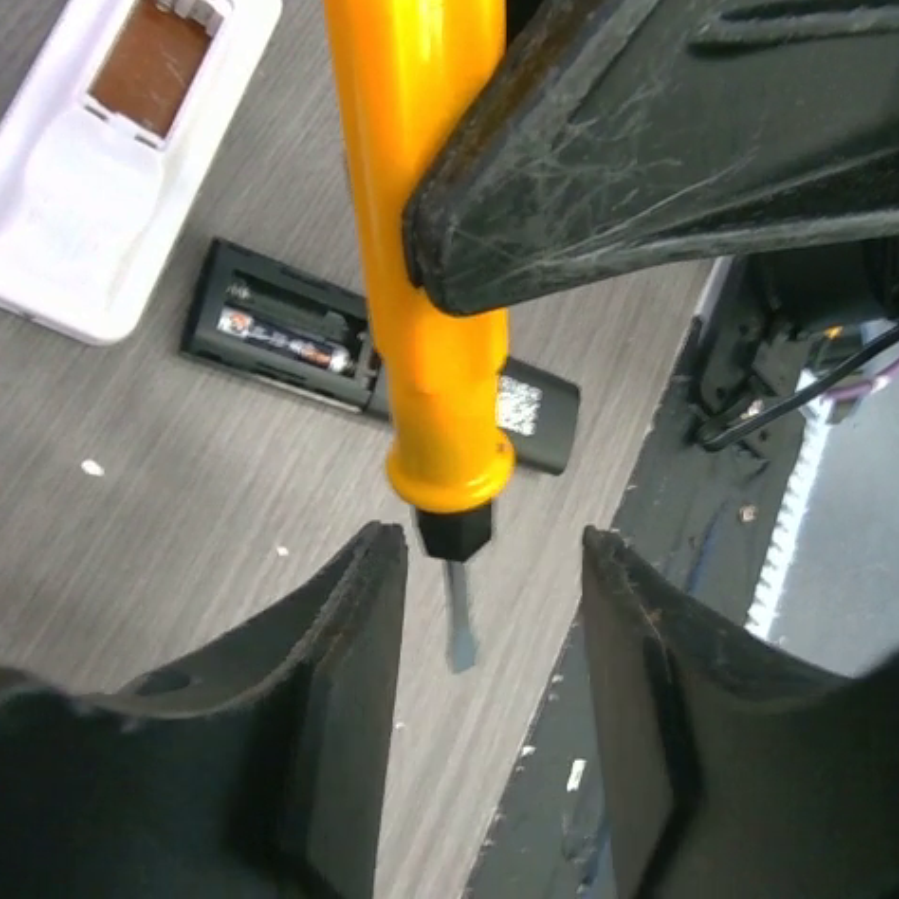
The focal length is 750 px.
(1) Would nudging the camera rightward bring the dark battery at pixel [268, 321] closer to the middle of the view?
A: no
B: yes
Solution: A: no
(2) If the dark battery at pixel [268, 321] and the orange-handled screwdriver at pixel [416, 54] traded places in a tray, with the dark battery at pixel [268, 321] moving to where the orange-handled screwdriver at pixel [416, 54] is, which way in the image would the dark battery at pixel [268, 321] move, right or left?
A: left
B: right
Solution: B: right
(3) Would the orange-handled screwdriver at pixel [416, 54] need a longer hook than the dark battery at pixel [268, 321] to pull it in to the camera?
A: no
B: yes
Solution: A: no
